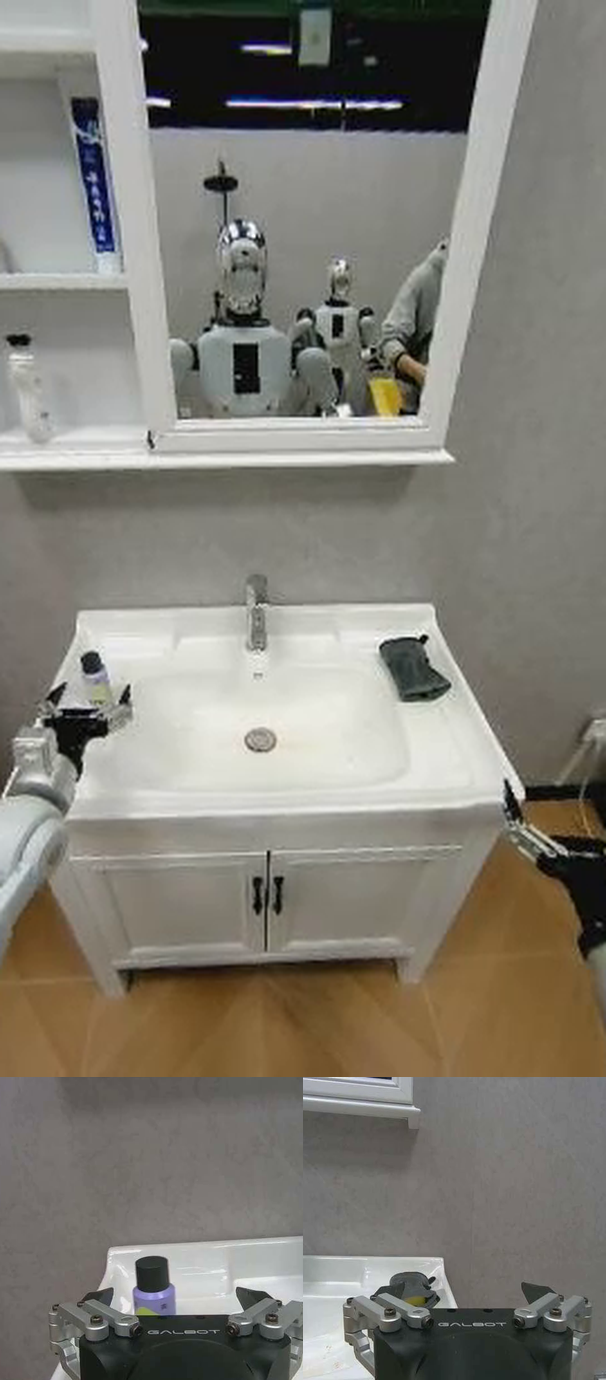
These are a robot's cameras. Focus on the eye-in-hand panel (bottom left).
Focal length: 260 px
Measured from the camera, the spot at pixel column 152, row 1245 is 48 cm away.
The distance of the small purple bottle located at column 153, row 1285 from the spot at pixel column 187, row 1256 is about 22 cm.
Between the spot at pixel column 83, row 1185 and the spot at pixel column 60, row 1149, the distance is 7 cm.
The estimated depth of the small purple bottle located at column 153, row 1285 from the camera is 26 cm.
The estimated depth of the spot at pixel column 60, row 1149 from the camera is 46 cm.
